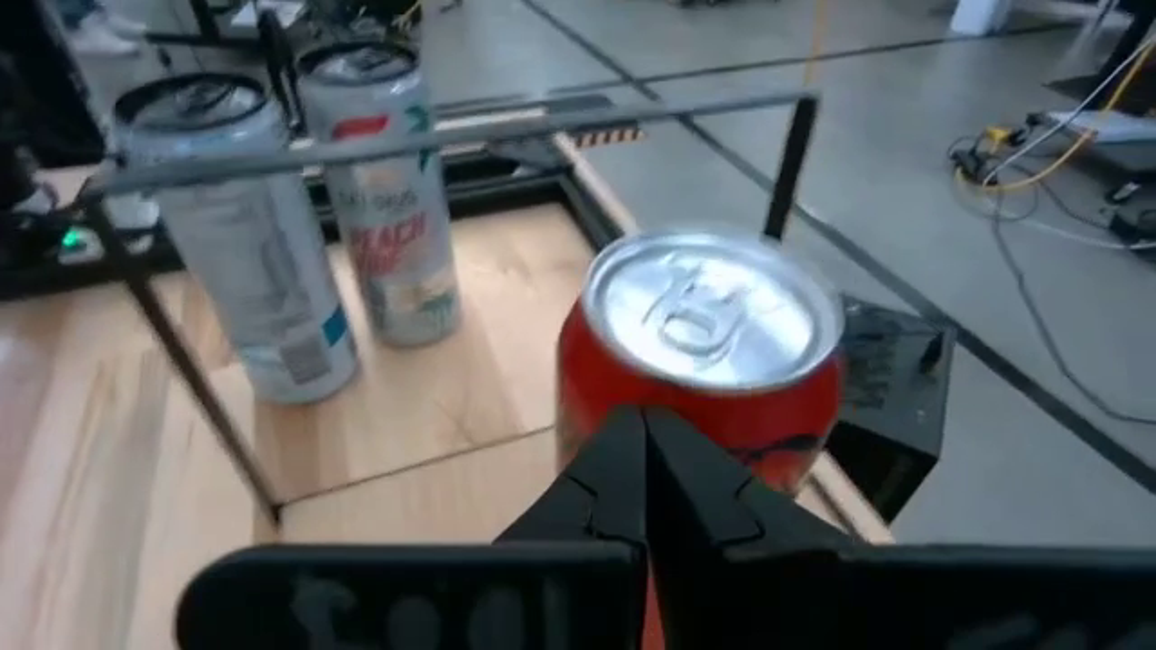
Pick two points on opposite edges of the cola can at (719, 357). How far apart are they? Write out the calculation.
Physical span ≈ 6.4 cm
Endpoints: (561, 338), (841, 372)
Span in the image = √((841 − 561)² + (372 − 338)²) = 282 px
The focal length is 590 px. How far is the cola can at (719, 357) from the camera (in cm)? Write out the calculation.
Distance = focal length × physical span ÷ span in the image = 590 × 6.4 ÷ 282 = 13.4 cm
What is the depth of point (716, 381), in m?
0.120
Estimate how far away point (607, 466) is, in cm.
7.7
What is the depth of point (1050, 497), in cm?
126.4
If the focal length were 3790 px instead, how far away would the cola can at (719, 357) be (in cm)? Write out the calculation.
Distance = focal length × physical span ÷ span in the image = 3790 × 6.4 ÷ 282 = 86.0 cm
